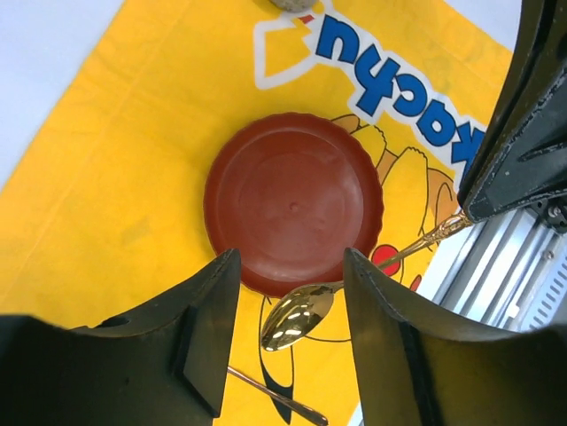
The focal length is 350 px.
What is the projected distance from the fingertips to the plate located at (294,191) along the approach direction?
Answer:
Roughly 6.1 in
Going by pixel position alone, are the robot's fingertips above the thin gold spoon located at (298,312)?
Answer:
Yes
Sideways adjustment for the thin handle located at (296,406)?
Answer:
0.3 in right
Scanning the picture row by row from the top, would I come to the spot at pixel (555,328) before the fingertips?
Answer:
No
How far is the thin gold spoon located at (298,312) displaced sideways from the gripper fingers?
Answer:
0.2 in right
